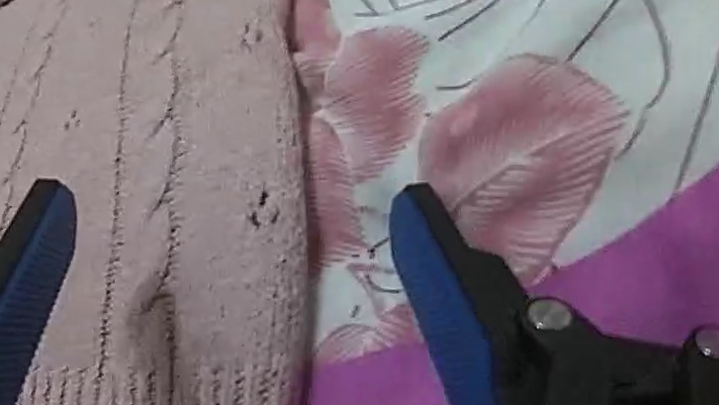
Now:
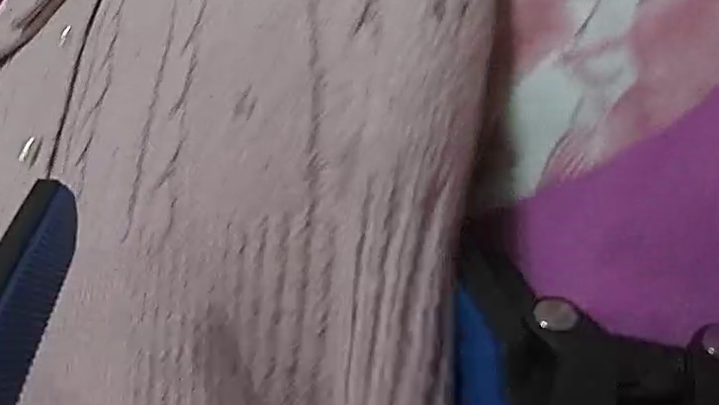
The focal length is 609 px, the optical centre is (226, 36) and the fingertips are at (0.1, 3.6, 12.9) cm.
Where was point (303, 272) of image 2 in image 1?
out of view
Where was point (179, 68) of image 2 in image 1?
out of view
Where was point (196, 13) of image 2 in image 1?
[15, 150]
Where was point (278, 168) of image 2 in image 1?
[77, 325]
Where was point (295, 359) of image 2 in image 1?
out of view
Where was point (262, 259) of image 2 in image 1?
[62, 404]
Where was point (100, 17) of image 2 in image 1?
out of view
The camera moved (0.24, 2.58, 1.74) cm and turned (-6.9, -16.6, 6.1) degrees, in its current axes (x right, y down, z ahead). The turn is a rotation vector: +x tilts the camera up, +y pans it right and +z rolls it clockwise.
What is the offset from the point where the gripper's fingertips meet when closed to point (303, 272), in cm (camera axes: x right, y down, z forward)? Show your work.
Same point in image 1: out of view, so can't triangulate
Depth by eye ~ 11.1 cm
Right of the camera ~ 1.5 cm
Down from the camera ~ 4.6 cm
Offset = (right, down, depth) - fingertips = (1.5, 4.6, 11.1) - (0.1, 3.6, 12.9) = (1.4, 1.0, -1.8) cm
Would closing now pinch that exact spot? yes
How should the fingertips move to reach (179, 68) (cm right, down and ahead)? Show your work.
Same point in image 1: out of view, so can't triangulate
Depth by eye ~ 19.4 cm
Right of the camera = (x - centre x) * depth / focal length = (179 - 226) * 19.4 / 609 = -1.5 cm
Down from the camera = (y - centre y) * depth / focal length = (68 - 36) * 19.4 / 609 = 1.0 cm
Offset = (right, down, depth) - fingertips = (-1.5, 1.0, 19.4) - (0.1, 3.6, 12.9) = (-1.6, -2.6, 6.5) cm
Would closing now pinch that exact spot? no
